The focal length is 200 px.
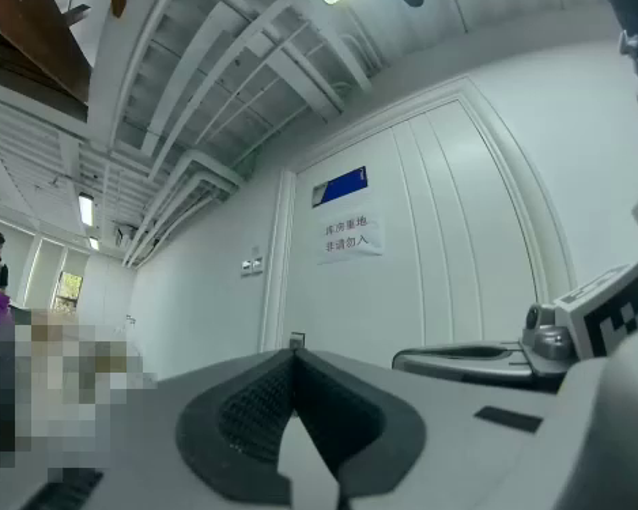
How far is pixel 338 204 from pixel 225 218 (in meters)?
1.105

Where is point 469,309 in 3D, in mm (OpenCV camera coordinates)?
(410, 145, 498)

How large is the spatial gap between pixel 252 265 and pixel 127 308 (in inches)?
197.66

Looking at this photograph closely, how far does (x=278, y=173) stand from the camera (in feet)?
4.164

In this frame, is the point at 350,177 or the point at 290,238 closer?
the point at 350,177

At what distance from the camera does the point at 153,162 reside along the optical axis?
1369 millimetres

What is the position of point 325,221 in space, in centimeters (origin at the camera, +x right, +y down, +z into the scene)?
(3.2, -15.0, 90.3)

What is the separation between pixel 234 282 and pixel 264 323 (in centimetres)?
42.7

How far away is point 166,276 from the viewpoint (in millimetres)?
2259

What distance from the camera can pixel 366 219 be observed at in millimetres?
780

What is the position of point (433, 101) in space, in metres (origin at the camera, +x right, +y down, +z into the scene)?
(0.508, -0.644, 0.714)

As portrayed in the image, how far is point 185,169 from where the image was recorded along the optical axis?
4.480 feet

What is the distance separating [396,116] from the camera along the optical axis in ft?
2.662

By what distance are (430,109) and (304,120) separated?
88.6 centimetres

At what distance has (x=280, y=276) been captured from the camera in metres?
0.952

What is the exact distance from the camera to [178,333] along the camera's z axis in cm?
151.0

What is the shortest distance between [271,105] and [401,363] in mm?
1604

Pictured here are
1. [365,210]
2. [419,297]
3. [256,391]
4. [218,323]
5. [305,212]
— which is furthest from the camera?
[218,323]

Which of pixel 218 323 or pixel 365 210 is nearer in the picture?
pixel 365 210

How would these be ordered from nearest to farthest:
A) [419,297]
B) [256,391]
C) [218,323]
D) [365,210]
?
[256,391] → [419,297] → [365,210] → [218,323]

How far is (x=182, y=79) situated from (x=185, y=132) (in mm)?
660

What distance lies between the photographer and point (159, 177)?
1707mm

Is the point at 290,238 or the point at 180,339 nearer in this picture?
the point at 290,238
